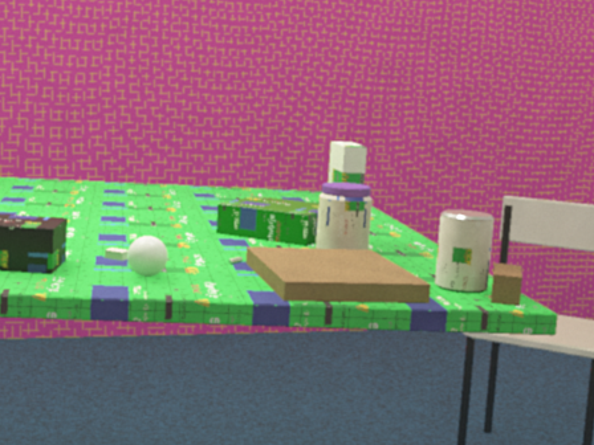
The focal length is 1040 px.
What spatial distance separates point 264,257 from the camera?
1.51 metres

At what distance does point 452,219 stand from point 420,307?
0.545ft

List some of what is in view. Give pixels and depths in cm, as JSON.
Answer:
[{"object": "can", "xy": [464, 250], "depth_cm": 148.0}, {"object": "box", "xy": [507, 284], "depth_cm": 143.3}, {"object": "ball", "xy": [147, 256], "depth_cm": 141.8}]

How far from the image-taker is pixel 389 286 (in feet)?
4.56

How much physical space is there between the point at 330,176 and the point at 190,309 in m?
0.58

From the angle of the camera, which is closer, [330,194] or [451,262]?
[451,262]

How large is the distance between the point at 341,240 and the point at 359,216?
47 millimetres

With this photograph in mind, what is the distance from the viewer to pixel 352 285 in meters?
1.38

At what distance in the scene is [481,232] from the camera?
1.48 metres

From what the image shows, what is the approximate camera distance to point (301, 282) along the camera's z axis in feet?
4.46

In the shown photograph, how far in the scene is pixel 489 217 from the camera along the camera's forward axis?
1.49 m

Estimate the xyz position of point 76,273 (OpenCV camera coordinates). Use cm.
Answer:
(-30.9, 7.2, 143.4)

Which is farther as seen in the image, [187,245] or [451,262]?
[187,245]

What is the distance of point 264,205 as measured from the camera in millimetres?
1858

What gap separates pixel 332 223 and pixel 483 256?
0.26 meters

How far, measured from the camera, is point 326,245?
1651mm

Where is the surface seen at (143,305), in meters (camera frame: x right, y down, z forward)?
(-0.194, 0.106, 1.309)
